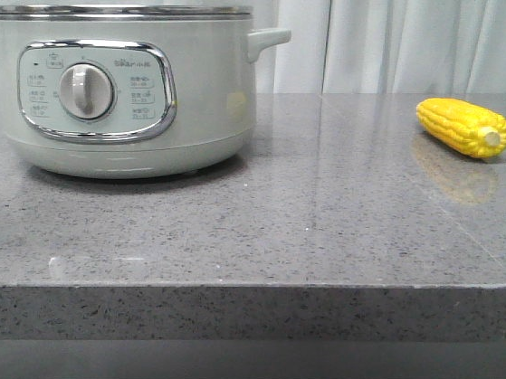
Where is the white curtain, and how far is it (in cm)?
(332, 47), 80.1 cm
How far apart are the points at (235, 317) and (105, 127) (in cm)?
17.6
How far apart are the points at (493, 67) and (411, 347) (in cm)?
73.0
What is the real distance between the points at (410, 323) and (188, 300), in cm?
12.9
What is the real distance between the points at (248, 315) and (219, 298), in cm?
2.0
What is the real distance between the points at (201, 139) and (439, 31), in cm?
64.0
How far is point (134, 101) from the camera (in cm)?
33.1
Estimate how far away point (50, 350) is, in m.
0.292
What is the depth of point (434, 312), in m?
0.255
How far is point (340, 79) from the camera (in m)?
0.824
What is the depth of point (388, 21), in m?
0.817
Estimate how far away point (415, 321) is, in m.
0.258
